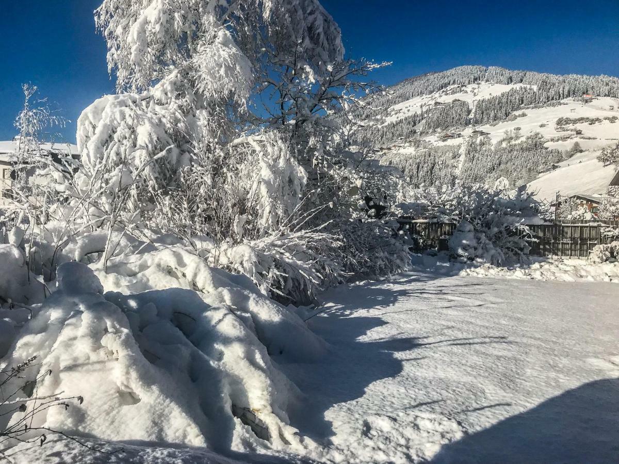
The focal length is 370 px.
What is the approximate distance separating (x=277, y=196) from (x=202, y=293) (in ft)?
10.6

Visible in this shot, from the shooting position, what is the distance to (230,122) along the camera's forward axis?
758 cm

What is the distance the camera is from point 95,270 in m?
3.06

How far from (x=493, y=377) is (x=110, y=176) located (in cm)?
438

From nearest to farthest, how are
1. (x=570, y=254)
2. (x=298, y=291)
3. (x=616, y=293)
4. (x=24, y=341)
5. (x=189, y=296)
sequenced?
1. (x=24, y=341)
2. (x=189, y=296)
3. (x=298, y=291)
4. (x=616, y=293)
5. (x=570, y=254)

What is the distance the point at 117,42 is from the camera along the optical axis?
769 centimetres

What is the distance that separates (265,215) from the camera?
551cm

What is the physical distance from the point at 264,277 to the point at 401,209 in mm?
8697

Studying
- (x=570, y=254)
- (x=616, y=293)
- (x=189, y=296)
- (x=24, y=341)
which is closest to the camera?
(x=24, y=341)

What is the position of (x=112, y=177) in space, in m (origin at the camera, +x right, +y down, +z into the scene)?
(-2.35, -0.65, 4.45)

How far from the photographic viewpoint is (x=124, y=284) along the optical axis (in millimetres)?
2934

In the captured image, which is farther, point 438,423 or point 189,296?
point 189,296

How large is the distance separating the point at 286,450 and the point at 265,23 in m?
8.50

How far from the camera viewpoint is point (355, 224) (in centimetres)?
784

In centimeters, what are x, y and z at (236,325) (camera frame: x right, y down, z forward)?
(-43, 55, 221)

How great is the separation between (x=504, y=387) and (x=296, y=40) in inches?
311

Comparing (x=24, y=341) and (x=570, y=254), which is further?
(x=570, y=254)

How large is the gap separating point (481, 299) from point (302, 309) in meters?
2.84

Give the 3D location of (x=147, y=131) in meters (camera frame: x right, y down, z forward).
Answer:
(-2.62, -1.63, 6.03)

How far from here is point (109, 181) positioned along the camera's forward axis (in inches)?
183

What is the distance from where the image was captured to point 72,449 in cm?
128

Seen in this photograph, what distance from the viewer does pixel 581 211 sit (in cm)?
1430

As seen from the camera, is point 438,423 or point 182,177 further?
point 182,177
